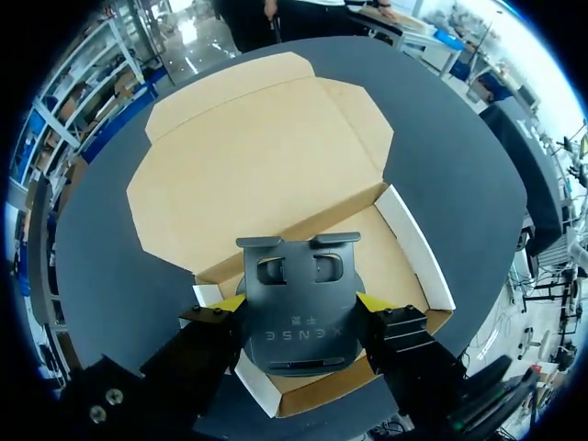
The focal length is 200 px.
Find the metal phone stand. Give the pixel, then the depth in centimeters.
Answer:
(299, 322), 9.5 centimeters

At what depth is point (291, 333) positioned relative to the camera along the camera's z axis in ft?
0.308

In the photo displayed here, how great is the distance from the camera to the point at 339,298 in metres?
0.099

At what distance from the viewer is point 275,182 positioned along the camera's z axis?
0.519ft

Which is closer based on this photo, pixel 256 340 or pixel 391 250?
pixel 256 340

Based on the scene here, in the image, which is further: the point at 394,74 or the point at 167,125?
the point at 394,74

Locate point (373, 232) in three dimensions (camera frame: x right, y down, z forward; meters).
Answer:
(0.074, 0.006, 0.195)

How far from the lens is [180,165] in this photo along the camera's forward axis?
14.2 centimetres

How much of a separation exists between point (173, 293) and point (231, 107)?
0.207 meters

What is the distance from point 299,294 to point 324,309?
0.016 m

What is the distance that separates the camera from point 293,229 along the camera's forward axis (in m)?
0.166

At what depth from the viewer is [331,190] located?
16.6cm

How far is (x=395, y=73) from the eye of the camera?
0.297 metres

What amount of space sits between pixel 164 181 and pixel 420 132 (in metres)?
0.348

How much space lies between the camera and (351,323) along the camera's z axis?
0.098m

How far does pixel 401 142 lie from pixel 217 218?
0.839ft

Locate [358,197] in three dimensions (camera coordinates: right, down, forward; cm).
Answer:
(5.2, -2.8, 17.5)

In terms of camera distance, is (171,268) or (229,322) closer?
(229,322)
